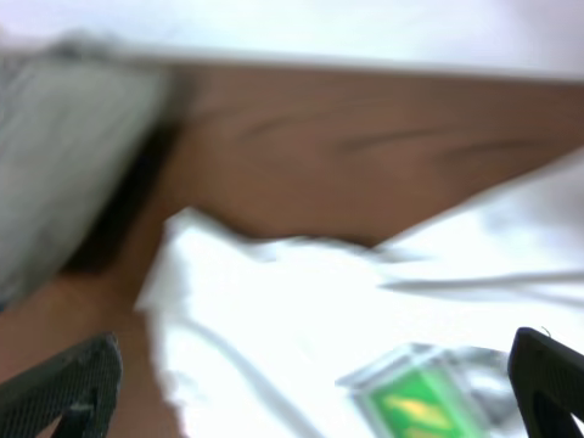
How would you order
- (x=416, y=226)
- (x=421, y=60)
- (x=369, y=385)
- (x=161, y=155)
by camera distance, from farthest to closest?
1. (x=161, y=155)
2. (x=421, y=60)
3. (x=416, y=226)
4. (x=369, y=385)

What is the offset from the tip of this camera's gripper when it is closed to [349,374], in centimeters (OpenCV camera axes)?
(4.2, 9.1, 22.2)

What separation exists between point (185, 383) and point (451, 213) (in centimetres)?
28.4

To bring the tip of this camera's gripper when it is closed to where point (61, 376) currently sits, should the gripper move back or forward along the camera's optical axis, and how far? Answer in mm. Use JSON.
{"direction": "back", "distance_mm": 19}

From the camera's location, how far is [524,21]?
0.976 ft

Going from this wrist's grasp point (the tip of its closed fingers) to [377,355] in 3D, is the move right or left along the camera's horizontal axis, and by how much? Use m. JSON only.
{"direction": "right", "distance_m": 0.065}

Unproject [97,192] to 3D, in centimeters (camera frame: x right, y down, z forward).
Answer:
(-19.7, -2.7, 41.1)

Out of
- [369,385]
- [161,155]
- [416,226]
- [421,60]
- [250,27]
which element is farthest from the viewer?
[161,155]

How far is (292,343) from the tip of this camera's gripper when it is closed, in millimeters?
259

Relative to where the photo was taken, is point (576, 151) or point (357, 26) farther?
point (357, 26)

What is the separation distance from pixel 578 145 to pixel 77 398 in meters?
0.376

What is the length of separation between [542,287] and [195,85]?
443 millimetres

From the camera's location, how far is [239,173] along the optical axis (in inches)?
17.03

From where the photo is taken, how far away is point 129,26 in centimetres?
51.4

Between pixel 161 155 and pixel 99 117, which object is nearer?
pixel 99 117

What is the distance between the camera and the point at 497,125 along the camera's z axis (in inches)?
13.56

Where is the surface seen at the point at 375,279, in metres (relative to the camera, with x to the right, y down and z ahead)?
(0.072, 0.052, 0.335)

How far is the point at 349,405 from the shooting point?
0.308 metres

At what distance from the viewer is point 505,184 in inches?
12.73

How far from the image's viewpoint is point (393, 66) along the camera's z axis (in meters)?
0.404

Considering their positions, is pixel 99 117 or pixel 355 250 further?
pixel 99 117

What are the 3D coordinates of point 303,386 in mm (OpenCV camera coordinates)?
(10, 139, 327)

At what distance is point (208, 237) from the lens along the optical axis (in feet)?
1.310

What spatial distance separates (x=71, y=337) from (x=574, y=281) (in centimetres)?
48.1

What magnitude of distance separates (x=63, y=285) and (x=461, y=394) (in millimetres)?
433

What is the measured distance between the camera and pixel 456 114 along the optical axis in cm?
36.2

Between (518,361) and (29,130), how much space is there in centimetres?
52.7
